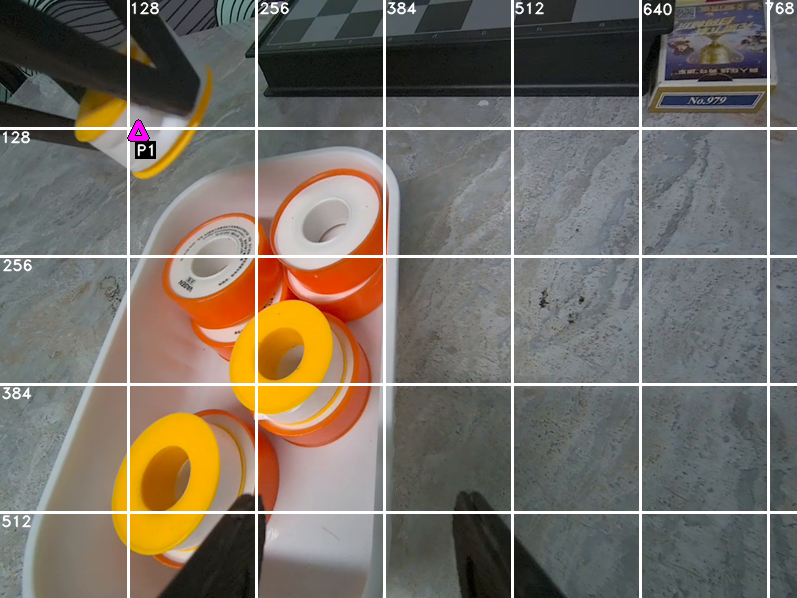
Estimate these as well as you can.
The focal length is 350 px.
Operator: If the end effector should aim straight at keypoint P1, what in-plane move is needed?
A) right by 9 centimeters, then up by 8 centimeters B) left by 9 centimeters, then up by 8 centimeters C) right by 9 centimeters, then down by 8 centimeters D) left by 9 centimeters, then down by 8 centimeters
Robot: B)
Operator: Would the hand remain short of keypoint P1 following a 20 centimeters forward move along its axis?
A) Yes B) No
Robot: B)
